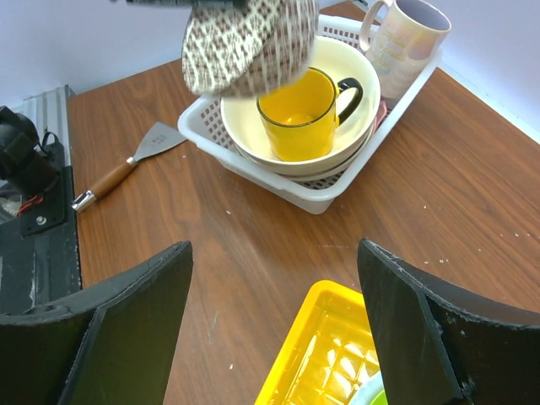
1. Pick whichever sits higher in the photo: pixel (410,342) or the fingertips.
The fingertips are higher in the photo.
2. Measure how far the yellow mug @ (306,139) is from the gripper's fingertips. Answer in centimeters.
Estimated at 24.0 cm.
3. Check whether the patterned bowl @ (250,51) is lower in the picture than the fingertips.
Nope.
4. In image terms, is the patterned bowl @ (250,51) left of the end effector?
Yep
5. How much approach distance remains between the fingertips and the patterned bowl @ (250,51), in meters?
About 0.105 m along the axis.
